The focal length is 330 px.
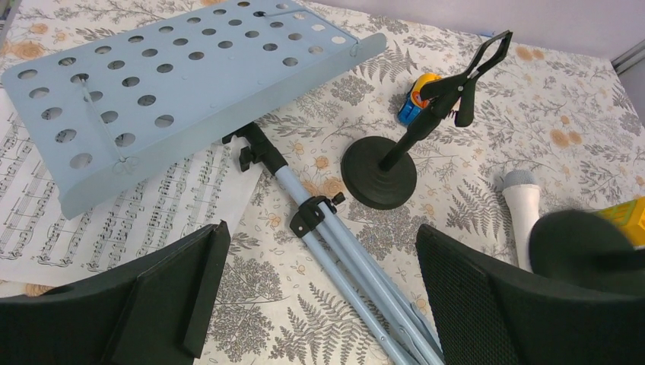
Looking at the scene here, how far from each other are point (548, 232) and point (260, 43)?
1.318ft

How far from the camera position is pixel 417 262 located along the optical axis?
42.5 cm

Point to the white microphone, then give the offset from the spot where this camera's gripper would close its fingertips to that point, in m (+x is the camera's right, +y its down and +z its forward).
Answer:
(523, 217), offset (0.285, 0.026, 0.310)

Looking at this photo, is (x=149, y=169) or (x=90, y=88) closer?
(x=149, y=169)

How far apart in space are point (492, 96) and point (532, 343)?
623mm

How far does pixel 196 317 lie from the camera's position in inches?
4.50

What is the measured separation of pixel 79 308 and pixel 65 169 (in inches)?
12.14

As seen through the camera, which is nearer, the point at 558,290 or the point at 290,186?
the point at 558,290

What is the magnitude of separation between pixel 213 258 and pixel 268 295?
0.831ft

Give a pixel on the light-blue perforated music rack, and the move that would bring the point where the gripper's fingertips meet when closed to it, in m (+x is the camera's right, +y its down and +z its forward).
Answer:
(190, 84), offset (-0.156, -0.139, 0.235)

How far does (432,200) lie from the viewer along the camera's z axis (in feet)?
1.541

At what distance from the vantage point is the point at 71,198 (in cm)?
26.6

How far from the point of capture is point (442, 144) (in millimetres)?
517

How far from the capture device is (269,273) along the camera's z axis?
0.374 meters

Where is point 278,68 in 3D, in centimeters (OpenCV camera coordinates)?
(-5.8, -14.6, 40.8)

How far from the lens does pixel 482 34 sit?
0.662 meters

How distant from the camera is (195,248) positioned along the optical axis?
0.114 meters

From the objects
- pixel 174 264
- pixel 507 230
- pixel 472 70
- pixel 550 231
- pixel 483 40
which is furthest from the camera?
pixel 483 40

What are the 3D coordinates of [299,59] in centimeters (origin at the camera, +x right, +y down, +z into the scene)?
(-3.2, -16.3, 42.1)
